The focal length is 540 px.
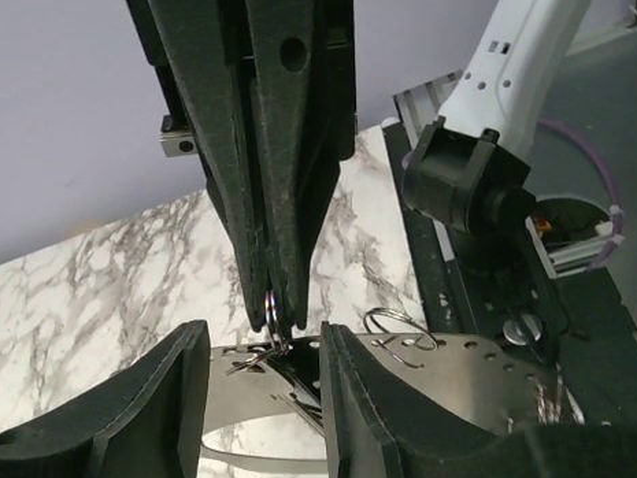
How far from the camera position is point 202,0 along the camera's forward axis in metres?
0.151

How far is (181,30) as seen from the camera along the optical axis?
0.154 metres

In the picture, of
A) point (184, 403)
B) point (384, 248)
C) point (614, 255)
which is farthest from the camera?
point (384, 248)

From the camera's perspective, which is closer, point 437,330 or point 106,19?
point 437,330

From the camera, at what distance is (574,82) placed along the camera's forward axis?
0.632 meters

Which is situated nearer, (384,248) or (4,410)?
(384,248)

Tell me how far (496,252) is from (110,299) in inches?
19.24

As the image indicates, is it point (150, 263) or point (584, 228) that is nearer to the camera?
point (584, 228)

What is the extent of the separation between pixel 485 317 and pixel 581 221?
135mm

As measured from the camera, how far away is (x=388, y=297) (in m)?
0.532

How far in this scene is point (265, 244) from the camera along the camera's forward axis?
162 mm

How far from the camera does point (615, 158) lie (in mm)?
540

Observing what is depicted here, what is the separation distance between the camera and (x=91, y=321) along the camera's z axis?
0.678m

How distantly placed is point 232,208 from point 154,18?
0.192ft

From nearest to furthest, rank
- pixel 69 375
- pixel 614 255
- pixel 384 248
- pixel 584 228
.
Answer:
pixel 614 255 < pixel 584 228 < pixel 384 248 < pixel 69 375

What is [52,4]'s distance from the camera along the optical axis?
2.026ft

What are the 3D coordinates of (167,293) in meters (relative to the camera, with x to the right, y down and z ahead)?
(-0.188, 0.068, 0.657)

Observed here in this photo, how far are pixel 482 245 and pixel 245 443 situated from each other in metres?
0.275

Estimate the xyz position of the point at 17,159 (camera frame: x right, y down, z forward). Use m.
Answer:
(-0.438, -0.116, 0.759)

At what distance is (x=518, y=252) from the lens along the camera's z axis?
481mm

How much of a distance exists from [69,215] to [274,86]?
787 mm

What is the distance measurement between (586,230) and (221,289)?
1.266 ft

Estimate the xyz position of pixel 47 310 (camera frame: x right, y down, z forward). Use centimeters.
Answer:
(-38.4, 10.1, 73.2)
